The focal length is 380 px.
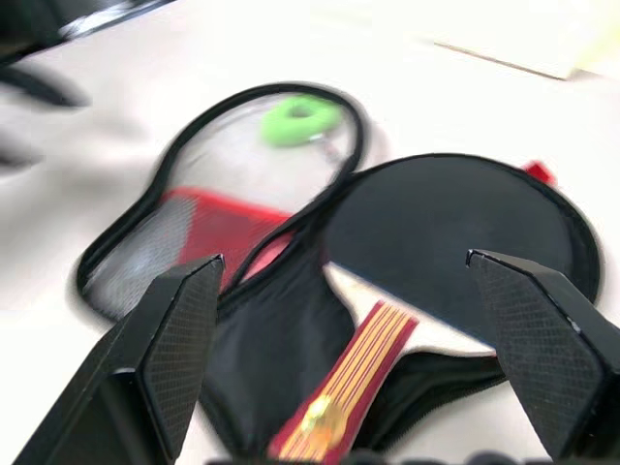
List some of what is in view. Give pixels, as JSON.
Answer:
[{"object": "paddle", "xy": [445, 233]}]

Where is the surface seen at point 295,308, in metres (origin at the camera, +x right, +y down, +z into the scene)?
(-0.005, 0.045, 0.224)

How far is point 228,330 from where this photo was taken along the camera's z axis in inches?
8.78

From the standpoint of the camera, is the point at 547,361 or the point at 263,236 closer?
the point at 547,361

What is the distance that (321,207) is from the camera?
0.28 metres

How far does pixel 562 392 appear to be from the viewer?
6.8cm

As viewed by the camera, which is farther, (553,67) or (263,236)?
(553,67)

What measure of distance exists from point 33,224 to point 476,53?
17.94 inches

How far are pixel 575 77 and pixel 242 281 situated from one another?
389 mm

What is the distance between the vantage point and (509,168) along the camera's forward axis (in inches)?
11.22

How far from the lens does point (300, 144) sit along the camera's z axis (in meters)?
0.33

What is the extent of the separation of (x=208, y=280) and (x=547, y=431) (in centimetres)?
7.8

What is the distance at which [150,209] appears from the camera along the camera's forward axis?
293 millimetres

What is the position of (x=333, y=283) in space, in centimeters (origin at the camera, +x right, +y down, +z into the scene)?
(1.8, 3.1, 23.5)

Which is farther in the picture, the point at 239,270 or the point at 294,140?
the point at 294,140

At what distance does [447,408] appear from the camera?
0.19m

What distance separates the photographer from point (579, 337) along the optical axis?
64 millimetres

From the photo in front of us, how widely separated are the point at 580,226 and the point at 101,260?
322 mm
